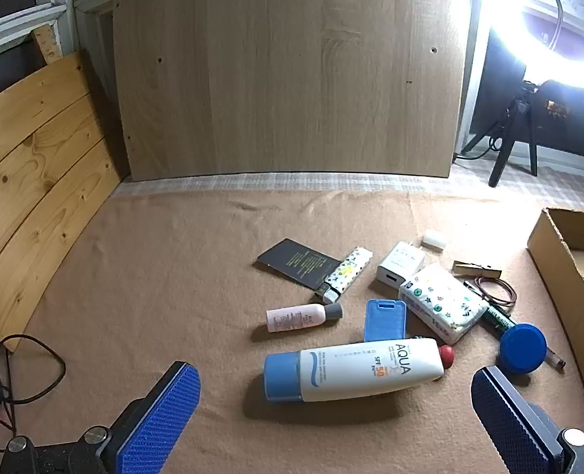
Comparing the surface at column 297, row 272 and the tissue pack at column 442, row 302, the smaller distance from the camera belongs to the tissue pack at column 442, row 302.
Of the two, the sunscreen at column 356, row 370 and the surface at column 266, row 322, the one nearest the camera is the sunscreen at column 356, row 370.
